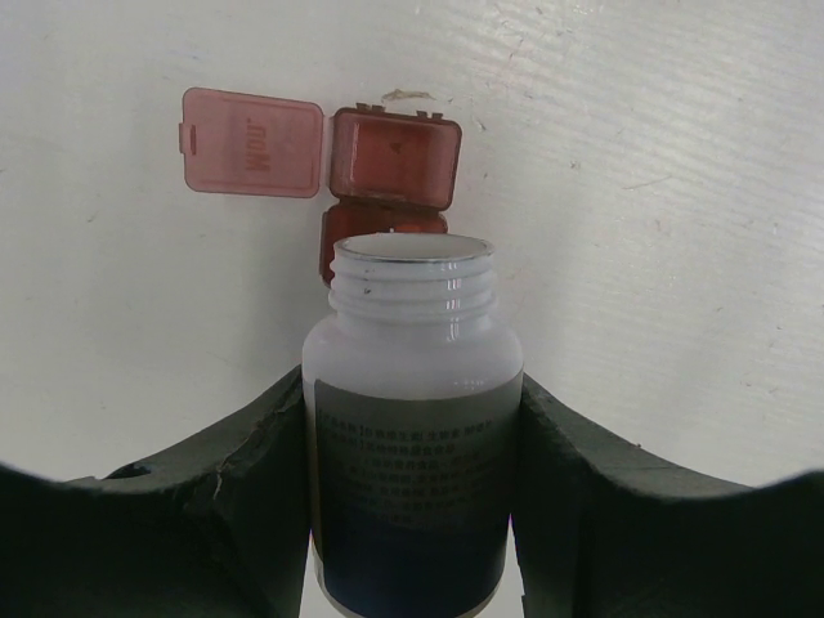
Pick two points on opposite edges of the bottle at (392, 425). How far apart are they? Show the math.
Physical span: about 4.5 cm
Opposite edges: (308, 425), (515, 425)
Span in pixels = 515 - 308 = 207 px
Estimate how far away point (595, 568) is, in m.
0.067
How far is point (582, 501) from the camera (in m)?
0.072
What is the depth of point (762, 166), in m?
0.163
